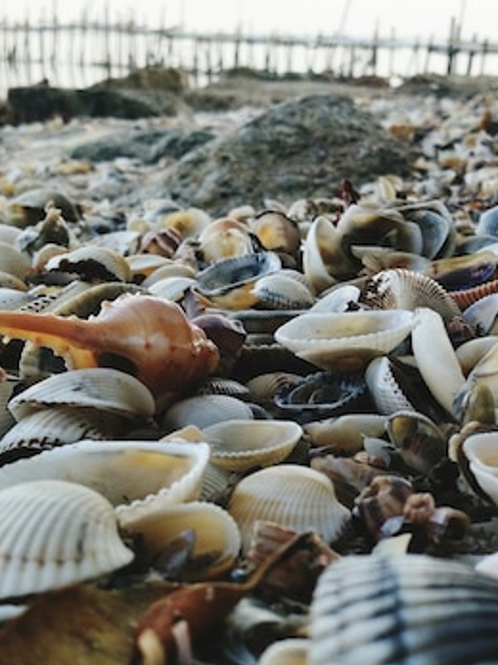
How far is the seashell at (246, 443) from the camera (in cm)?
24.8
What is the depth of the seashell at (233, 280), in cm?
40.3
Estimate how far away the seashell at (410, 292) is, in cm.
32.3
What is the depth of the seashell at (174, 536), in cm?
18.5
